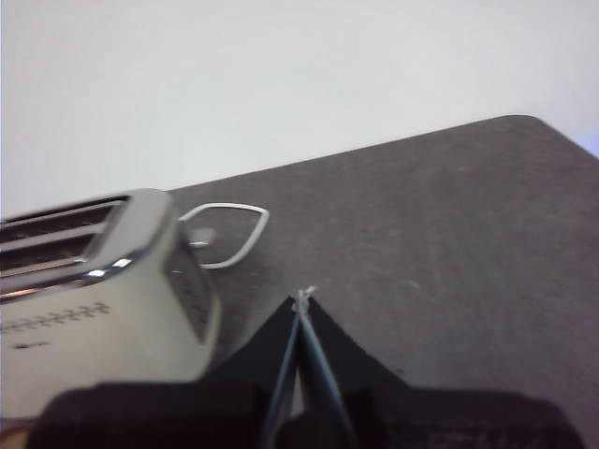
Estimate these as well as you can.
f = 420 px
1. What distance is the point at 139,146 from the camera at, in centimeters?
81.1 centimeters or so.
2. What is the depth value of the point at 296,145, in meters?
Looks like 0.830 meters.
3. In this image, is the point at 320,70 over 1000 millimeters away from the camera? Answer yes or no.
No.
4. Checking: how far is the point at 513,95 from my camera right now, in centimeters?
That's 80.1 centimeters.
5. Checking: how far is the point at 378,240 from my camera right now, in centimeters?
About 58.6 centimeters from the camera.
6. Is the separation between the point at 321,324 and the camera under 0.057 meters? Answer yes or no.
No.
